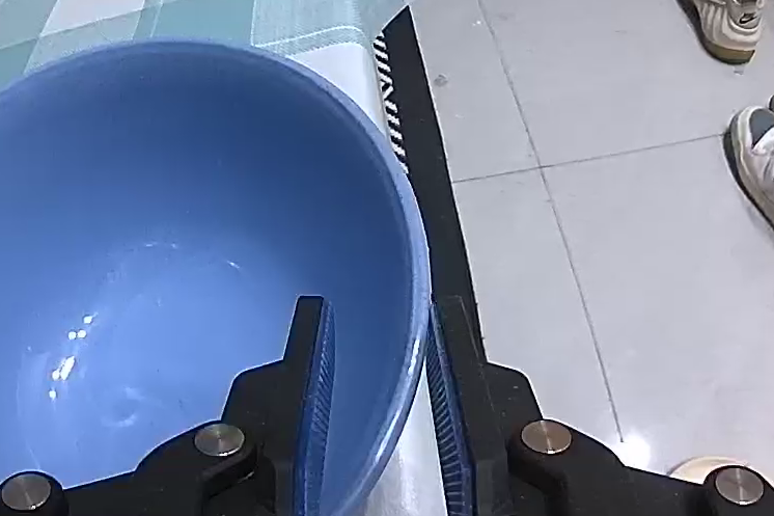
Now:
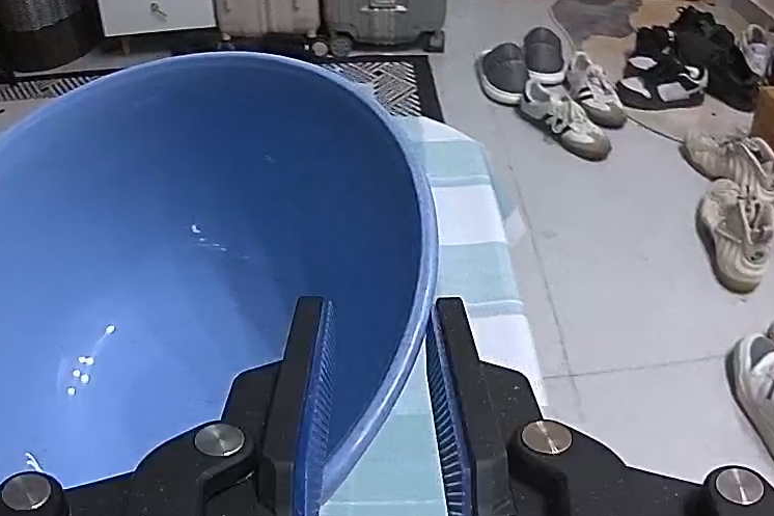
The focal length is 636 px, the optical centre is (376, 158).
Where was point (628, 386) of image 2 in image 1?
[610, 175]
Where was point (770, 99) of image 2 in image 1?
out of view
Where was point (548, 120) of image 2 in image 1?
out of view
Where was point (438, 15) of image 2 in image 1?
out of view
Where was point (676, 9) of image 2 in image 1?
out of view
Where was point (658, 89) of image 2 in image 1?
out of view
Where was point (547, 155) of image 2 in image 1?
out of view
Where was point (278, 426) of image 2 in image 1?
on the gripper
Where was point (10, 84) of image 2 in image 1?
out of view
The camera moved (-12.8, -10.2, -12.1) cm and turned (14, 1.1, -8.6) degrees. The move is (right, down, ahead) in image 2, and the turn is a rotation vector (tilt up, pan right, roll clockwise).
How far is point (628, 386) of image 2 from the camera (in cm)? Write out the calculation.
In image 1: (610, 175)
Lens distortion: too large to triangulate
Depth by eye ≈ 97.1 cm
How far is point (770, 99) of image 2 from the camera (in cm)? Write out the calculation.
In image 1: out of view, so can't triangulate
Depth by eye ≈ 140.6 cm
